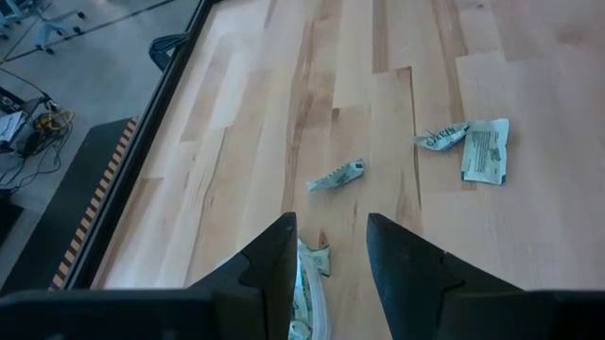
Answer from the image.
Along the approach axis, how far is the green packet near <484, 156> ahead of the jaws (cm)? Just the number. 14.6
Sideways adjustment for the green packet near <484, 156> (cm)? 13.8 to the right
